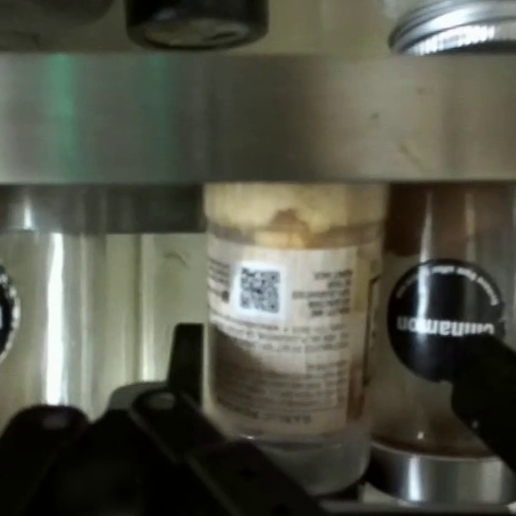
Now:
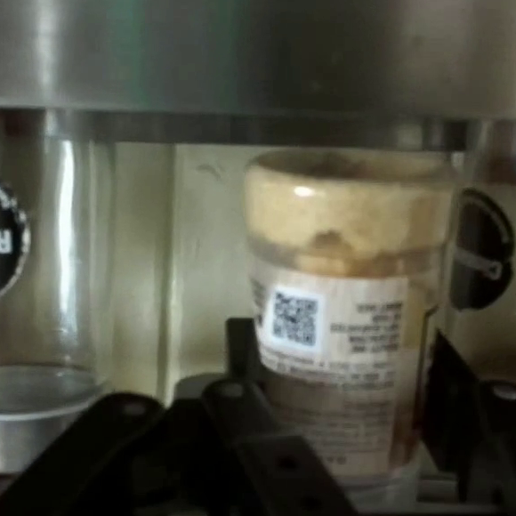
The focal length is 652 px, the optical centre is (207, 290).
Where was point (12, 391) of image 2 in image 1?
hidden
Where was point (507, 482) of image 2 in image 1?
on the gripper
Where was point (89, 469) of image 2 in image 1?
on the gripper
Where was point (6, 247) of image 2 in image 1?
out of view
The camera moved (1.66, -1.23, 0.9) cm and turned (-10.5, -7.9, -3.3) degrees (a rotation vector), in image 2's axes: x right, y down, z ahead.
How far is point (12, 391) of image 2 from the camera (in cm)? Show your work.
In image 1: hidden, so can't triangulate
Depth by eye ≈ 14.3 cm
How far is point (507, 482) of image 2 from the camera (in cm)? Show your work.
In image 1: it moves with the camera, so can't triangulate
Depth by eye ≈ 9.4 cm
